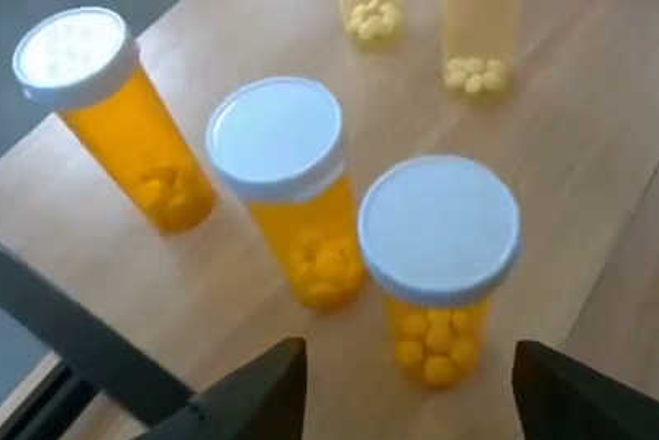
Operator: Scanning this photo from bottom to top, which of the white-capped translucent orange bottle near (487, 38) or the white cap near (276, 146) do you reach last?
Robot: the white-capped translucent orange bottle
Operator: If something is placed just left of the white-capped translucent orange bottle near (487, 38) in the picture, is it on the side of the white-capped translucent orange bottle near (487, 38) that faces the yellow medicine bottle near (79, 71)?
Robot: yes
Operator: Is nudging the yellow medicine bottle near (79, 71) to the right in the camera frame the way to close the gap between it and the gripper?
Robot: yes
Operator: To set a cup at the far right of the pair in the image, next to which object should it go, the white-capped translucent orange bottle near (487, 38) or the white cap near (276, 146)?
Robot: the white-capped translucent orange bottle
